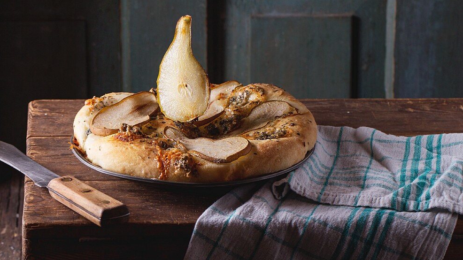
The metal pizza pan has a depth from the camera of 859 mm.
The flatbread pizza near <214, 158> appears at a camera distance of 866 mm.
For the pear slice near <182, 79> versus point <410, 111>, the deeper object is point <410, 111>.
The camera is separated from the knife by 875 mm.
Measured from the camera, point <185, 29> is 944 mm away.
